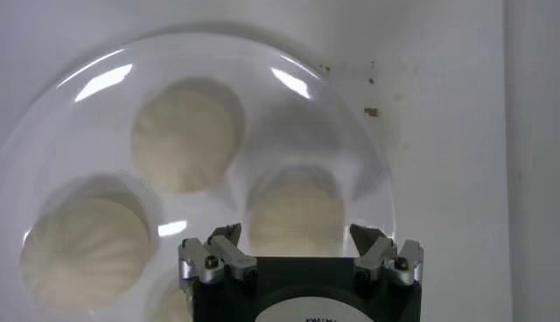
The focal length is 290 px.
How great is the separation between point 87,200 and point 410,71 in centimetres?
30.7

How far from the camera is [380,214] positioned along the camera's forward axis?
26.5cm

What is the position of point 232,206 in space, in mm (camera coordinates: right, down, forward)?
(-44, 38, 248)

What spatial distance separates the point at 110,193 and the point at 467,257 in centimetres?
33.6

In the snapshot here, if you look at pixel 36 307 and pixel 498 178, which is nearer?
pixel 36 307

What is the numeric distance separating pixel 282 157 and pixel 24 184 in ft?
0.639

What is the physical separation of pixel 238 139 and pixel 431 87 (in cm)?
19.5

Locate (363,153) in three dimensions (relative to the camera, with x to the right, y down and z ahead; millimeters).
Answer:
(72, -8, 257)

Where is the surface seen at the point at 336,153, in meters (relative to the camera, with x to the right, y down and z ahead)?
(0.048, -0.008, 0.257)

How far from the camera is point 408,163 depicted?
0.903 feet

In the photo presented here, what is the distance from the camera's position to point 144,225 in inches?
9.34

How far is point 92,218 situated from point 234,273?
0.147 metres

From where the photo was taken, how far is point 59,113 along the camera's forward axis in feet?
0.687

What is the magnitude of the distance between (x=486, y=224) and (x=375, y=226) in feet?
0.401

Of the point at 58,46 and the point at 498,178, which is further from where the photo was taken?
the point at 498,178

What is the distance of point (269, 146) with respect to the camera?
0.252 m

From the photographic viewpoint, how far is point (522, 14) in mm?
296

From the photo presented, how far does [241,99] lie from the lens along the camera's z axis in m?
0.243

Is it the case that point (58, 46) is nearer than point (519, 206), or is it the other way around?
point (58, 46)

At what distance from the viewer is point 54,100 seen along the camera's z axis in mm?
206

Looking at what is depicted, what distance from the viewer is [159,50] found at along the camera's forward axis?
0.220 meters
